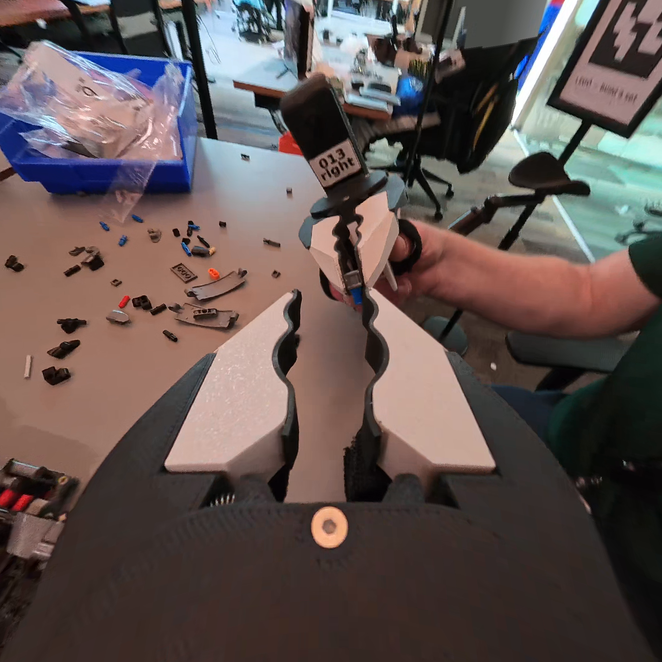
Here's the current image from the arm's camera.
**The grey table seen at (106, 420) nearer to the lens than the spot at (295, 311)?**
Nope

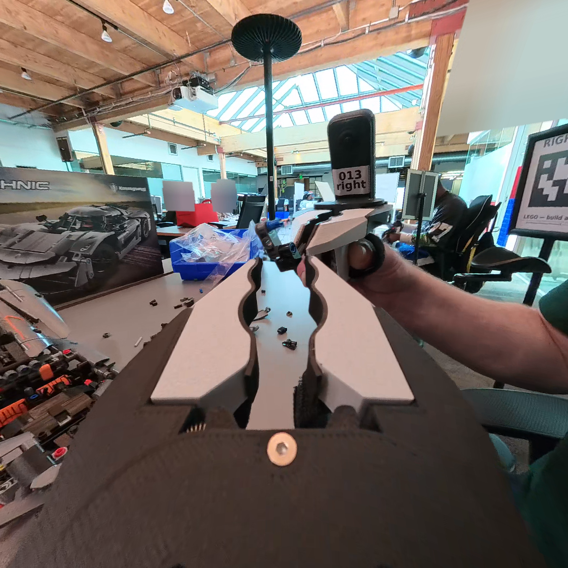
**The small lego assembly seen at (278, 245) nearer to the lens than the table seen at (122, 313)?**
Yep

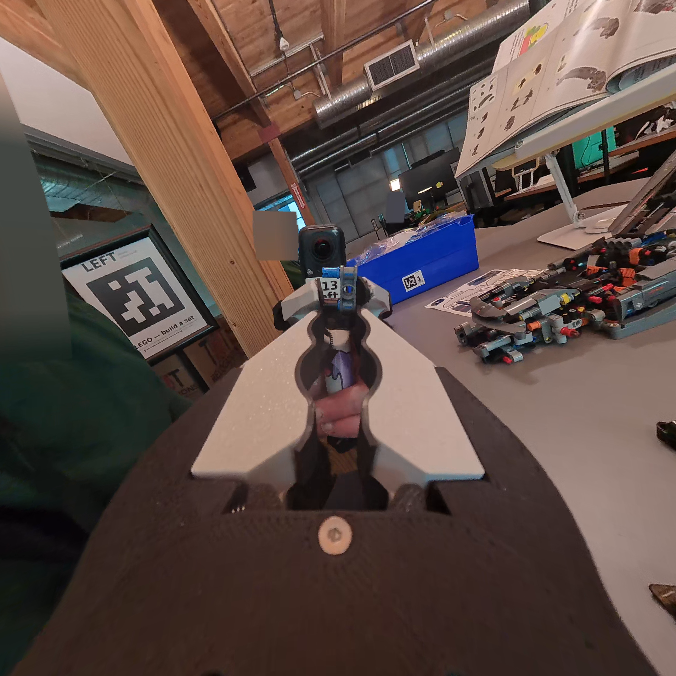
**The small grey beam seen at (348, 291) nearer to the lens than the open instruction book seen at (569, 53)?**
Yep

